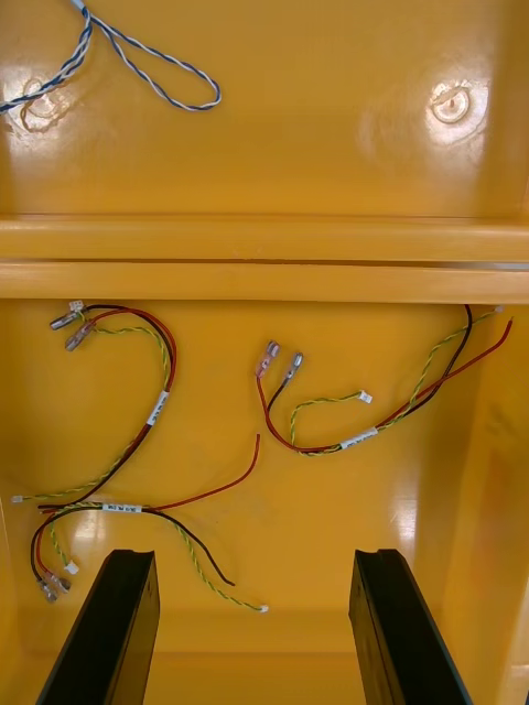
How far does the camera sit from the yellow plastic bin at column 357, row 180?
230 mm

